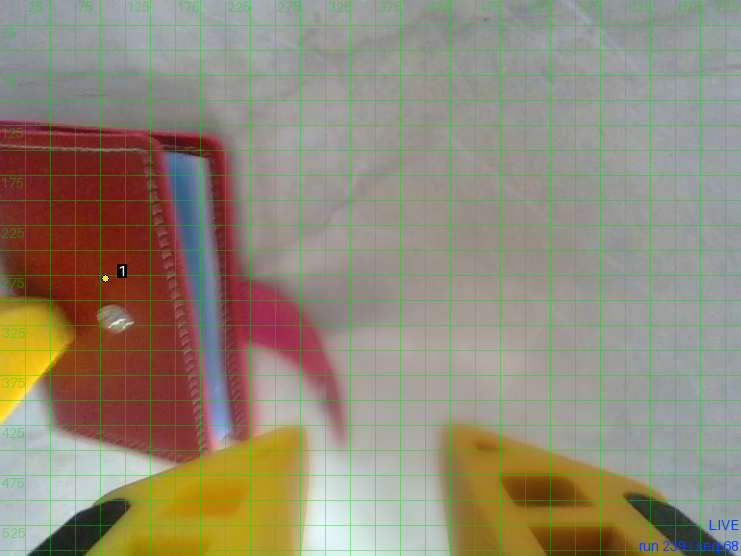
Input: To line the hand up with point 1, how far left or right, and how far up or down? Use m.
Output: 0.073 m to the left and 0.018 m up
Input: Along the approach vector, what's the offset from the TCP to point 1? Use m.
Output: About 0.043 m
